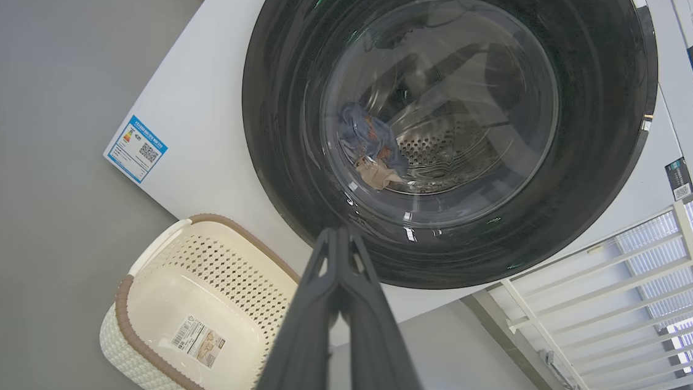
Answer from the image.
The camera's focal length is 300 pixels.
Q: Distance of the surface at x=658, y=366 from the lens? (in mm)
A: It's 1177 millimetres away.
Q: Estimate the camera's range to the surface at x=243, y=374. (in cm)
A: That's 49.6 centimetres.
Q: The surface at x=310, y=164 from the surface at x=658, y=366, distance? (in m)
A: Just about 1.721 metres.
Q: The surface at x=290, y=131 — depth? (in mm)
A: Around 375 millimetres.
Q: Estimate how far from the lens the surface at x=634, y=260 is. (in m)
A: The surface at x=634, y=260 sits about 1.029 metres away.
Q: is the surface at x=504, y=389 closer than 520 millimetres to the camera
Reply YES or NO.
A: NO
